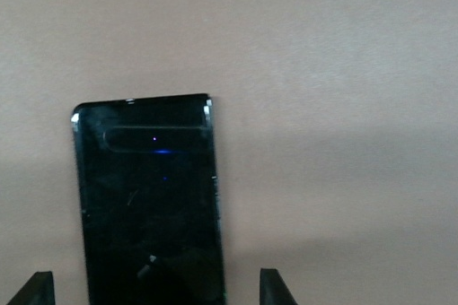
The arm's lateral step to align the jaws with the black slab phone at (149, 232) is 0.006 meters left.
The fingertips would come level with the black slab phone at (149, 232) after a forward move of 0.018 meters.
In the gripper frame, the vertical correction needed to align with the black slab phone at (149, 232) is 0.016 meters up.
